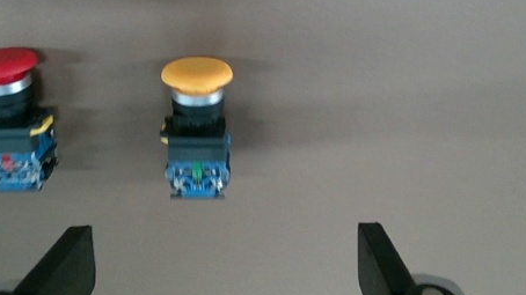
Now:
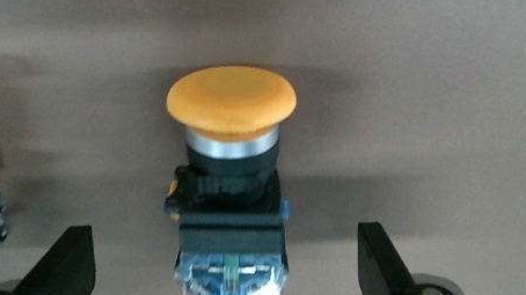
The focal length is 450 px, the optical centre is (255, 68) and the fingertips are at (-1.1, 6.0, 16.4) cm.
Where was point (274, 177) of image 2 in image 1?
[222, 121]
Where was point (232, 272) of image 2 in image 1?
[197, 173]
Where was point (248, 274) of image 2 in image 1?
[206, 175]
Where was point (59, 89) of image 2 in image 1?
[96, 70]
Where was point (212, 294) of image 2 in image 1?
[186, 188]
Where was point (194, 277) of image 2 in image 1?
[176, 176]
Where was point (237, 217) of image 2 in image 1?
[200, 140]
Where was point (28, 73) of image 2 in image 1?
[77, 61]
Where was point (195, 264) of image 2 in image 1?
[176, 168]
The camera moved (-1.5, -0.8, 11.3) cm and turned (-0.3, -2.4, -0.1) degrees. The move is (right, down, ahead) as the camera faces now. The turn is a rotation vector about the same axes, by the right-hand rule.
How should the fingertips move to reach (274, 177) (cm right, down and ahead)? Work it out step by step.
Same point in image 1: (222, 121)
Lens distortion: small
Without the rotation = (222, 121) rotated by (0.3, 2.4, 0.1) degrees = (241, 118)
Shift in y = 118 − 177 = -59 px
Pixels from centre = 118 − 68 = 50 px
Depth = (focal length × move down − pixels from centre × move ahead) ÷ shift = (450 × (-0.8) − 50 × 11.3) ÷ (-59) = (-360 − 565) ÷ (-59) = -925 ÷ (-59) = 15.7 cm
Right of the camera = (x − centre x) × depth ÷ focal length = (274 − 255) × 15.7 ÷ 450 = 0.7 cm
Down from the camera = (y − centre y) × depth ÷ focal length = (177 − 68) × 15.7 ÷ 450 = 3.8 cm
Offset = (right, down, depth) − fingertips = (0.7, 3.8, 15.7) − (-1.1, 6.0, 16.4) = (1.8, -2.2, -0.7) cm
Between the fingers? no
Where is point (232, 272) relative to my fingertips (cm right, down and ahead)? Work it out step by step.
Same point in image 1: (197, 173)
Lens distortion: small
Without the rotation = (197, 173) rotated by (0.3, 2.4, 0.1) degrees = (216, 170)
Shift in y = 170 − 272 = -102 px
Pixels from centre = 170 − 68 = 102 px
Depth = (focal length × move down − pixels from centre × move ahead) ÷ shift = (450 × (-0.8) − 102 × 11.3) ÷ (-102) = (-360 − 1152.6) ÷ (-102) = -1512.6 ÷ (-102) = 14.8 cm
Right of the camera = (x − centre x) × depth ÷ focal length = (232 − 255) × 14.8 ÷ 450 = -0.8 cm
Down from the camera = (y − centre y) × depth ÷ focal length = (272 − 68) × 14.8 ÷ 450 = 6.7 cm
Offset = (right, down, depth) − fingertips = (-0.8, 6.7, 14.8) − (-1.1, 6.0, 16.4) = (0.3, 0.7, -1.6) cm
Between the fingers? yes
